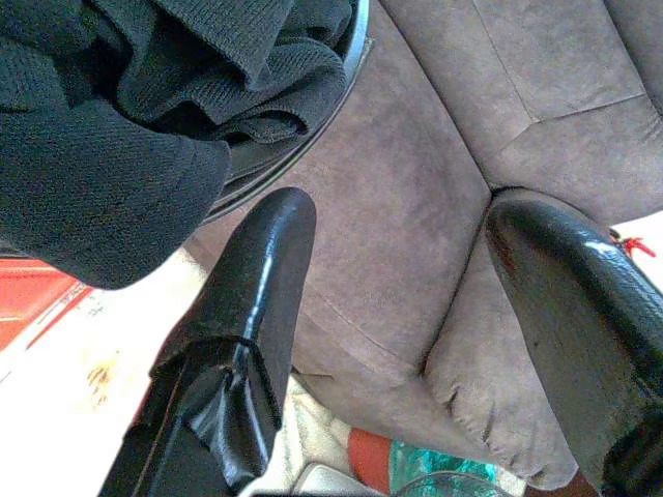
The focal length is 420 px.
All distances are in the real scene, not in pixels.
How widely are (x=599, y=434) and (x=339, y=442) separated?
1092 mm

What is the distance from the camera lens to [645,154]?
2.647ft

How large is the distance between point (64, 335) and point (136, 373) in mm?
137

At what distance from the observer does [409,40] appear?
0.774 meters

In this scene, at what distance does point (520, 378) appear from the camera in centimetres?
60.8

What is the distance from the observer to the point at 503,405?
592mm

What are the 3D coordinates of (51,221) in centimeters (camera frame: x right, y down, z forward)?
(-5.6, -0.5, 8.3)

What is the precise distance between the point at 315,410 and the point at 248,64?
1.030 metres

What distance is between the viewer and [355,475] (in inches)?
40.64

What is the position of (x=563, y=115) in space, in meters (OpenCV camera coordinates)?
(0.429, -0.243, 0.793)

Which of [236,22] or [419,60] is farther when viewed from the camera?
[419,60]

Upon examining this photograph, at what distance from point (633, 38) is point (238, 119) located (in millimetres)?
879

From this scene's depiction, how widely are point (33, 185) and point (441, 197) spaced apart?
0.714 meters

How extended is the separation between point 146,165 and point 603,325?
89 millimetres

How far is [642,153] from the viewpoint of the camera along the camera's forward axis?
2.646 feet

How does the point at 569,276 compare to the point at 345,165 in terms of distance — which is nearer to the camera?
the point at 569,276

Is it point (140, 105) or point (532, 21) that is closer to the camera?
point (140, 105)

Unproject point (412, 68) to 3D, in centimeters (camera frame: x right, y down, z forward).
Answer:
(14.2, -31.9, 76.6)

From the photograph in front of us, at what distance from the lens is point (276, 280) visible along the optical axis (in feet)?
0.239

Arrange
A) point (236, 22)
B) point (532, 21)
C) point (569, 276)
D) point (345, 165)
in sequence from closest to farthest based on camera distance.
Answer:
point (569, 276) → point (236, 22) → point (345, 165) → point (532, 21)

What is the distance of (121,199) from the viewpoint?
87mm

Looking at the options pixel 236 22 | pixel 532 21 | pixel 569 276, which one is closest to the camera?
pixel 569 276

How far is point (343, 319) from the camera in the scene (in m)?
0.613
